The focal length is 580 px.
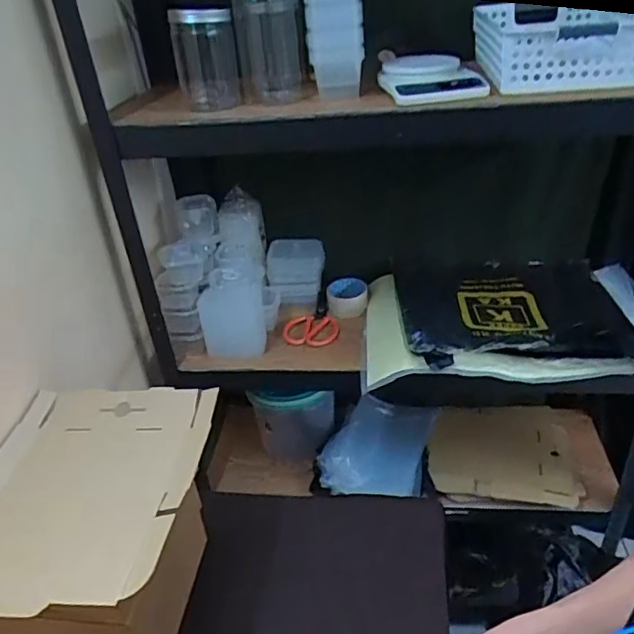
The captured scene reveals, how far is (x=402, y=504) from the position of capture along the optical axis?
34.92 inches

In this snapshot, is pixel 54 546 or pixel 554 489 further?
pixel 554 489

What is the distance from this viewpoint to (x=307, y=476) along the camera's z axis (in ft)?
4.326

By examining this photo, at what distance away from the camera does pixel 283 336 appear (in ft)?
3.707

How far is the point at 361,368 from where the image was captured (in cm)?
104.7

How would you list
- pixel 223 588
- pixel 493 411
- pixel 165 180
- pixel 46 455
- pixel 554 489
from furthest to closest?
1. pixel 493 411
2. pixel 554 489
3. pixel 165 180
4. pixel 223 588
5. pixel 46 455

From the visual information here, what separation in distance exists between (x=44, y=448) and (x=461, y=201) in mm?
840

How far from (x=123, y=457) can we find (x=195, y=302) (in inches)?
16.90

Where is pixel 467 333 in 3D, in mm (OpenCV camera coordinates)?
(263, 29, 1012)

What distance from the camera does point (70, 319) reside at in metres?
1.060

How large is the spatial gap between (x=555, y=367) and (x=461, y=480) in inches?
14.46

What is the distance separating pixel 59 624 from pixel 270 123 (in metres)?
0.668

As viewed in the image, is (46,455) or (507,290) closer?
(46,455)

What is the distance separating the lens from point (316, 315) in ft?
3.886

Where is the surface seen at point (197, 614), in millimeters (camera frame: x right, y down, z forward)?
(-165, 409, 795)

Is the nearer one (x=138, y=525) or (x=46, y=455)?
(x=138, y=525)

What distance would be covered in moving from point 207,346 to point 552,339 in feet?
2.055

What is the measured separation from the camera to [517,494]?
1184 millimetres

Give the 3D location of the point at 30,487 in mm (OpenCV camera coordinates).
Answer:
(-332, 197, 667)

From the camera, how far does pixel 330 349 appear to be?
3.639ft

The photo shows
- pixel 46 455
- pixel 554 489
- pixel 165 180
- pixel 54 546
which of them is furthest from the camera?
pixel 554 489

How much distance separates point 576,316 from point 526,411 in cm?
41.5

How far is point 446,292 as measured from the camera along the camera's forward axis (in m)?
1.117
